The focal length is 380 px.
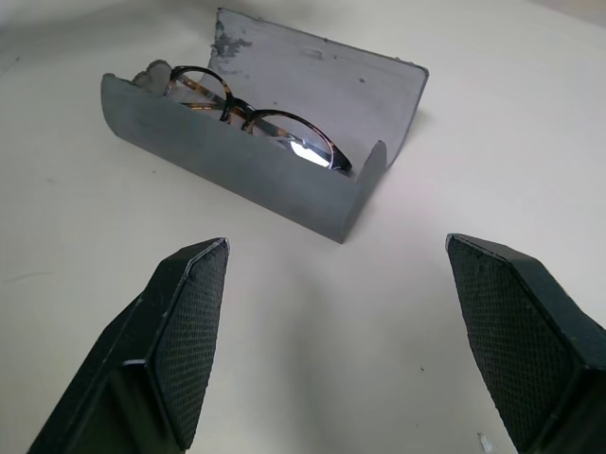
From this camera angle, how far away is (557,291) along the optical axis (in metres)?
0.07

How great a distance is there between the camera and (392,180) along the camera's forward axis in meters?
0.21

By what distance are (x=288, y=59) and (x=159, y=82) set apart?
3.29 inches

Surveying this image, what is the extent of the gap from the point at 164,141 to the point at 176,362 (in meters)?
0.16

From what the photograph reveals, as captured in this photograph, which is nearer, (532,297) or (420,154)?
(532,297)

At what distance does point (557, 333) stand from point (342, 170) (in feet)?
0.50

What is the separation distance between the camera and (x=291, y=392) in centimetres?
13.8

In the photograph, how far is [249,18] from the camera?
24.5 cm

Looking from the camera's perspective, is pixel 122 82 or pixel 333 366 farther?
pixel 122 82

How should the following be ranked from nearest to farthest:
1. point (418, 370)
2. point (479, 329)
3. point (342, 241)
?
point (479, 329)
point (418, 370)
point (342, 241)

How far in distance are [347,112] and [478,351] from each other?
0.18m

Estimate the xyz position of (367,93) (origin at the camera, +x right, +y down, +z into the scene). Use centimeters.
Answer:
(4.1, -7.9, 22.4)

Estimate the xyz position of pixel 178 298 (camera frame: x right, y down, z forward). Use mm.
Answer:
(-22, 13, 67)

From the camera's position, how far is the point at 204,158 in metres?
0.19

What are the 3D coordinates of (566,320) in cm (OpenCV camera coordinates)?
(4.4, 1.6, 6.1)

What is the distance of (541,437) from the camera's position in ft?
0.21

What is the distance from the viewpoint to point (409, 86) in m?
0.21

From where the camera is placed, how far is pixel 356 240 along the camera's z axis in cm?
18.6

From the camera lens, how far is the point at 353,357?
0.14 meters

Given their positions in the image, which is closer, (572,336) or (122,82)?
(572,336)

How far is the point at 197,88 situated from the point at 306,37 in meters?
0.07

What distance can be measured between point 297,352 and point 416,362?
1.76 inches

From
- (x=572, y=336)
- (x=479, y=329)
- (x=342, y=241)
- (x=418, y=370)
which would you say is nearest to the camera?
(x=572, y=336)
